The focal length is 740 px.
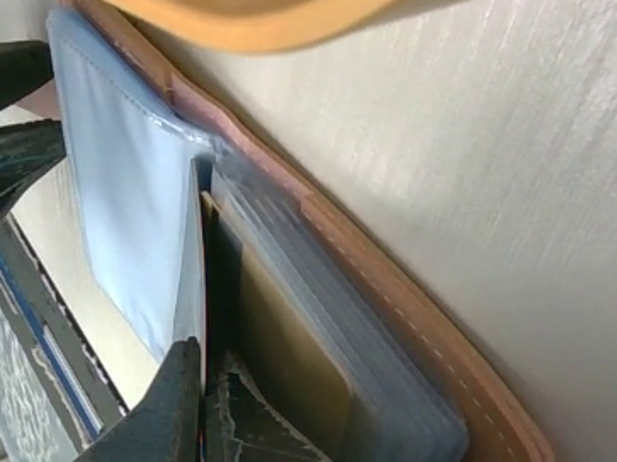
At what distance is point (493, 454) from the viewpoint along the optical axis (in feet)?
0.345

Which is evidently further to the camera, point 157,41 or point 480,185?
point 157,41

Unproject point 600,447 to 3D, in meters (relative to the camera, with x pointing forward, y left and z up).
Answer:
(0.095, -0.036, -0.027)

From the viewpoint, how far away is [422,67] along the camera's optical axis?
0.099 meters

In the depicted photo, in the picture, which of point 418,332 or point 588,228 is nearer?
point 588,228

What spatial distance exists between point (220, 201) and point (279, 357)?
3.1 cm

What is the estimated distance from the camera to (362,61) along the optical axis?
0.108 m

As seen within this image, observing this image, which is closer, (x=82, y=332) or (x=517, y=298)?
(x=517, y=298)

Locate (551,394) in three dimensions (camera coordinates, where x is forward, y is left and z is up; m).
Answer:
(0.098, -0.031, -0.021)

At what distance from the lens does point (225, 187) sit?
0.134 metres

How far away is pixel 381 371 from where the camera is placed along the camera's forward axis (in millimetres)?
109

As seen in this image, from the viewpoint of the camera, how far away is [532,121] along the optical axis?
0.088 m

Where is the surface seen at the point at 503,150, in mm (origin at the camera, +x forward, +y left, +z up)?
(93, -23, 10)

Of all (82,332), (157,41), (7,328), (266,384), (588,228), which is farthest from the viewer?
(7,328)

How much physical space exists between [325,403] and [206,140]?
5.5cm

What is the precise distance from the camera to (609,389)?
3.59 inches

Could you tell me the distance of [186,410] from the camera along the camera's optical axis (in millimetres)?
101

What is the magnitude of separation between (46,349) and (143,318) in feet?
0.638

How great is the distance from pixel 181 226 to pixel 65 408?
255mm

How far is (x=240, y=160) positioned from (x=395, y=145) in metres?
0.038

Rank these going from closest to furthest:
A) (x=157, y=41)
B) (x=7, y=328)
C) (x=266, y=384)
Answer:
1. (x=266, y=384)
2. (x=157, y=41)
3. (x=7, y=328)

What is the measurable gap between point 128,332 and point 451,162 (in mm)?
180

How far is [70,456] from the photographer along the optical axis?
42.5 centimetres
